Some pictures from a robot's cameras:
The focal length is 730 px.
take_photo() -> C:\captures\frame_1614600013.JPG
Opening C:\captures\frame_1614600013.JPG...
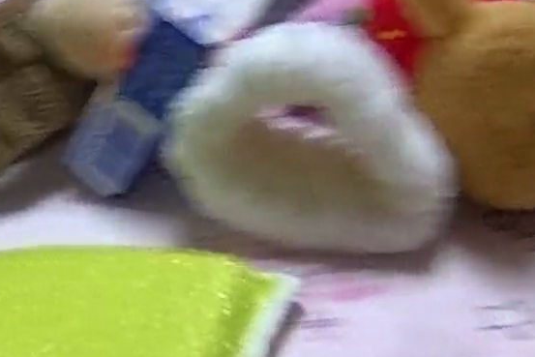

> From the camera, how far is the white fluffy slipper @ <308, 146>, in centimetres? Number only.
17.6
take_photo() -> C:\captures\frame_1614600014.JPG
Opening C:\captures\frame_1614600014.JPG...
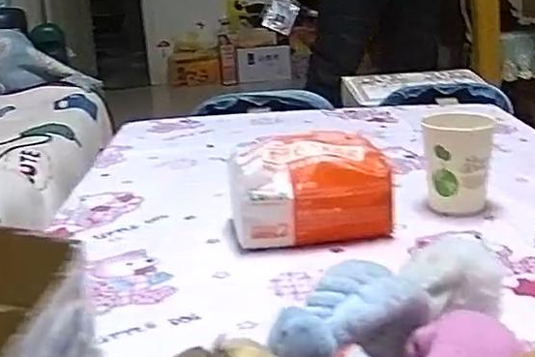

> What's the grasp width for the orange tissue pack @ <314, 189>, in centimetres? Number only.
12.0
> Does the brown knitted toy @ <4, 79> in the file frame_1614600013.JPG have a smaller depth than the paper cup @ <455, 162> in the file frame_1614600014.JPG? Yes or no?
yes
